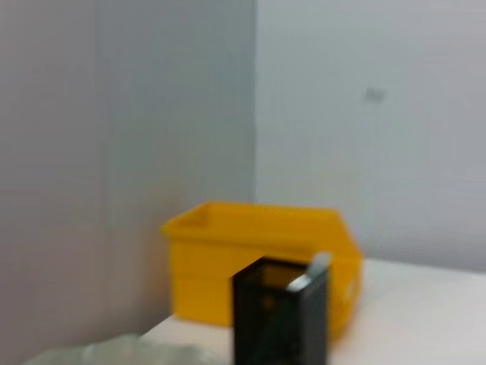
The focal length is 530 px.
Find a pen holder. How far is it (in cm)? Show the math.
Position in the image: (277, 317)
Edge pixels: (233, 309), (327, 309)
Span in pixels = 327 − 233 = 94 px
Real span ≈ 8.8 cm
Distance = focal length × real span / span in pixels = 530 × 8.8 / 94 = 49.6 cm
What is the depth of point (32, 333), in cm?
51.8
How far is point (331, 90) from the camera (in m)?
0.886
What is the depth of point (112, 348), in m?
0.486
